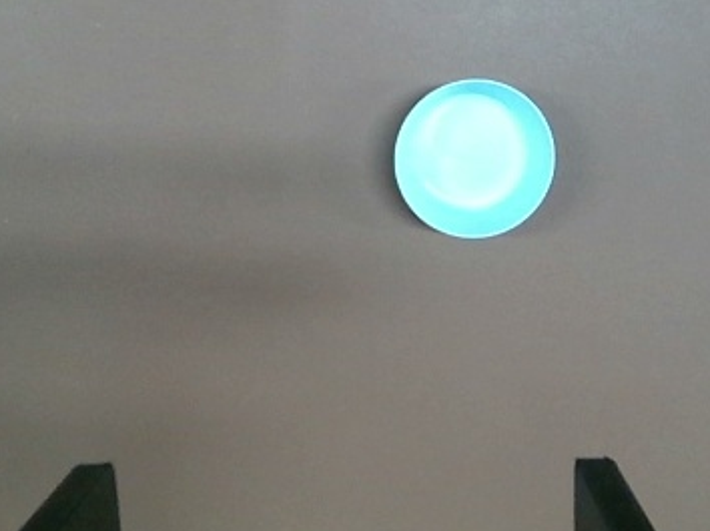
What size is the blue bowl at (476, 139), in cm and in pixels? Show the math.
Actual size ~ 12.0 cm
Opposite edges: (396, 159), (554, 159)
Apparent size = 554 - 396 = 158 px
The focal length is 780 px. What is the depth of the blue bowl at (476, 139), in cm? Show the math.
Depth = focal length * actual size / apparent size = 780 * 12.0 / 158 = 59.2 cm
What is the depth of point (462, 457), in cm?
66.6
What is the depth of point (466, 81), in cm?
57.9
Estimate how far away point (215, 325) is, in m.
0.643
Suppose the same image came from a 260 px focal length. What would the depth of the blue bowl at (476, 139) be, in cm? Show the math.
Depth = focal length * actual size / apparent size = 260 * 12.0 / 158 = 19.7 cm
